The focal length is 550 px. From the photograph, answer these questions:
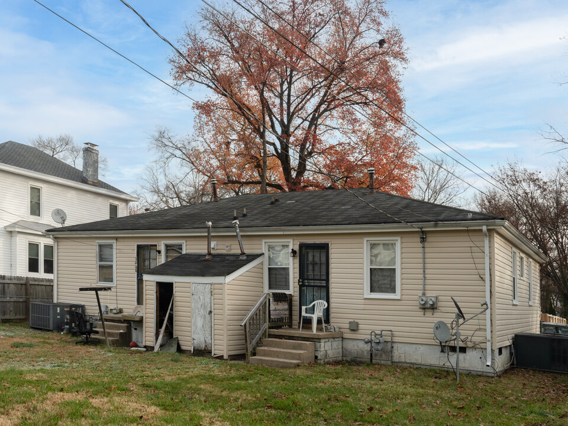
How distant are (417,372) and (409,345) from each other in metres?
0.98

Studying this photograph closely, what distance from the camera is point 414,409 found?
28.5 ft

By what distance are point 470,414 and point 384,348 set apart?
15.7 feet

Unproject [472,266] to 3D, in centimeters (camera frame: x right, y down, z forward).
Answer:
(430, 122, 1264)

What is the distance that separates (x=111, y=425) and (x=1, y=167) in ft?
64.5

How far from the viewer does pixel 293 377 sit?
10610 millimetres

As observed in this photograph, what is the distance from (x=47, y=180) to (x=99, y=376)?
18617 mm

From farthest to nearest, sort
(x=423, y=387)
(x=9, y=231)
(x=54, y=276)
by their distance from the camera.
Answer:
1. (x=9, y=231)
2. (x=54, y=276)
3. (x=423, y=387)

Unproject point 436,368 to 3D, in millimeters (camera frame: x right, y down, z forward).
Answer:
(3510, 3578, 12703)

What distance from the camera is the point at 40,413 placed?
7260 mm

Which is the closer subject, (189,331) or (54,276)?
(189,331)

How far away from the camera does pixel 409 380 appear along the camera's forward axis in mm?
11159

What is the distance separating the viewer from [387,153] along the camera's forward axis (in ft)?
91.2

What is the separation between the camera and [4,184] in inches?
945

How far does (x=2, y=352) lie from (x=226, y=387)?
20.2ft

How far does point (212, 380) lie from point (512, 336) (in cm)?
837

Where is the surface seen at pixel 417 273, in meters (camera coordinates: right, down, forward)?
(3.18, 1.44, 13.17)

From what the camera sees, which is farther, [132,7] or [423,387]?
[423,387]

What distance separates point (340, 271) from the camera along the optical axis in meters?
14.1

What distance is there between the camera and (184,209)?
1925 centimetres

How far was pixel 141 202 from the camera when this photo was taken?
148 ft

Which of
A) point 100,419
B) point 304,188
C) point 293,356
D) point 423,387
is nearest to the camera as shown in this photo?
point 100,419
